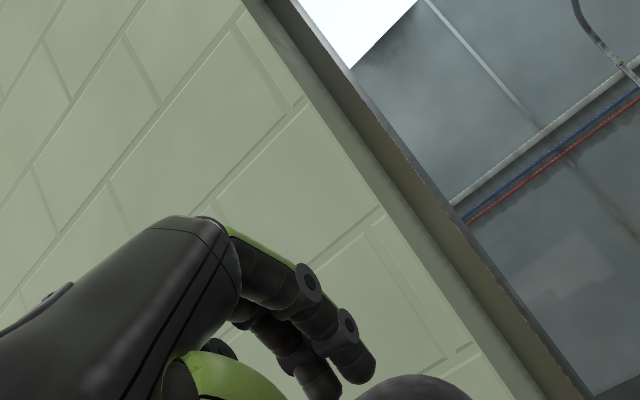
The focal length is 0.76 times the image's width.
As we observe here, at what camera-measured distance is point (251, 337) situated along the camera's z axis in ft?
2.506

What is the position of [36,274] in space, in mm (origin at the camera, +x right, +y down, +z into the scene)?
(-633, 166, 1097)

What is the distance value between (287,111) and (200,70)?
203 millimetres

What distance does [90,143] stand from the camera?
39.36 inches

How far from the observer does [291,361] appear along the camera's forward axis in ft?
0.629

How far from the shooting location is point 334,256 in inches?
27.11

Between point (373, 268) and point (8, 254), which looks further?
point (8, 254)

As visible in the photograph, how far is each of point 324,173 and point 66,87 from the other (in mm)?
684

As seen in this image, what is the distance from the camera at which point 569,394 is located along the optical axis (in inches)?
24.15

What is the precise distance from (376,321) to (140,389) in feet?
1.946

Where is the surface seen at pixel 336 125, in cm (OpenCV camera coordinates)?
(2.5, -11.1, 73.1)

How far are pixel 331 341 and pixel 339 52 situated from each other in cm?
460.4

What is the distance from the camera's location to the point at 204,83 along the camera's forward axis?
0.831 meters

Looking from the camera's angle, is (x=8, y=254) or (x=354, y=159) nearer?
(x=354, y=159)

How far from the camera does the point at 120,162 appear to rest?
949mm

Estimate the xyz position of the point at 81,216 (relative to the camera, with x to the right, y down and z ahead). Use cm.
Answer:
(-49.1, 3.4, 101.1)

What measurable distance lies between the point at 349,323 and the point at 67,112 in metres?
1.050

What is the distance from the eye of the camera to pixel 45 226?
1083 mm

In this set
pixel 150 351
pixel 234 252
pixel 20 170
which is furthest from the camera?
pixel 20 170

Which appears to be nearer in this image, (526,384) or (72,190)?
(526,384)

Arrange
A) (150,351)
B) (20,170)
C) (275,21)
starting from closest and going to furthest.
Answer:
(150,351)
(275,21)
(20,170)

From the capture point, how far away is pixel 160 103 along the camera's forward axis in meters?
0.891

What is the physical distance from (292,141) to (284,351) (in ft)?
1.844
